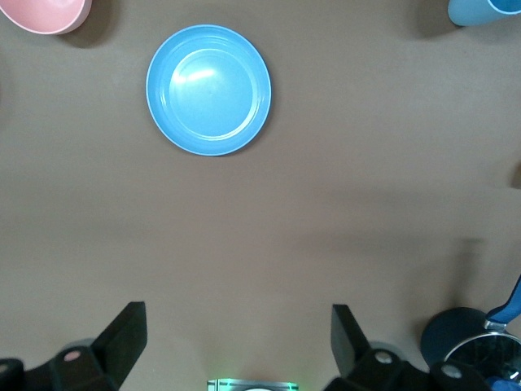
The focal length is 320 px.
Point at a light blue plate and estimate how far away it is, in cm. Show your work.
Location: (207, 90)
Edge pixels: (179, 31), (238, 149)
Span in the image = √((238 - 179)² + (149 - 31)²) = 132 px
Real span ≈ 20.1 cm
Distance = focal length · real span / span in the image = 320 · 20.1 / 132 = 48.7 cm
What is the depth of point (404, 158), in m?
0.542
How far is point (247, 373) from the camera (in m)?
0.661
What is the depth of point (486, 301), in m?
0.613
